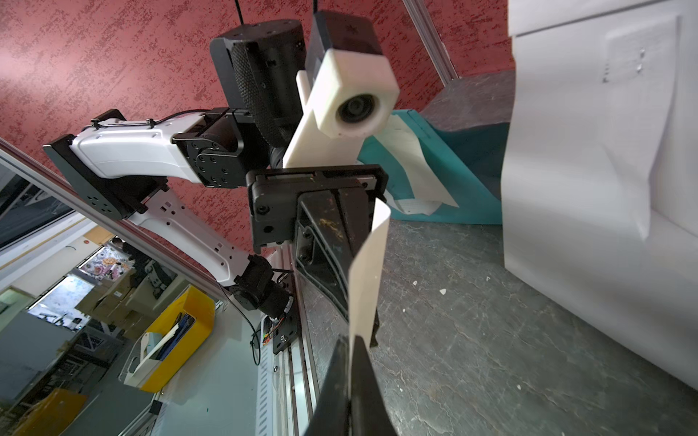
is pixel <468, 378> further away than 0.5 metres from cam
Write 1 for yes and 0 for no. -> 0
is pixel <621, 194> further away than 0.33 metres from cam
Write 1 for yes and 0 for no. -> 0
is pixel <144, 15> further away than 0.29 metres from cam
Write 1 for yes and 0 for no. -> 1
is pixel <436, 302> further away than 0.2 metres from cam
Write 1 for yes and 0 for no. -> 1
